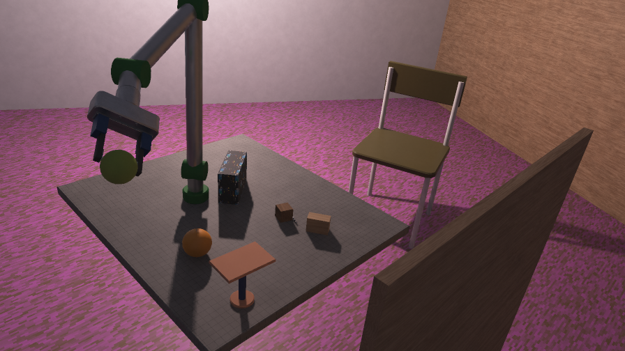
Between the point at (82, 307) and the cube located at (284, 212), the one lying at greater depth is the point at (82, 307).
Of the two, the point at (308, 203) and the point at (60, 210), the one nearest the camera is the point at (308, 203).
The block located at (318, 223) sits 1.3 meters from the camera.
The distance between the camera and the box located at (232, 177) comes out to 1.4 meters.
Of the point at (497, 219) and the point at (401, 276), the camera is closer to the point at (401, 276).
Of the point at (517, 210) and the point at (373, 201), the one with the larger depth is the point at (373, 201).
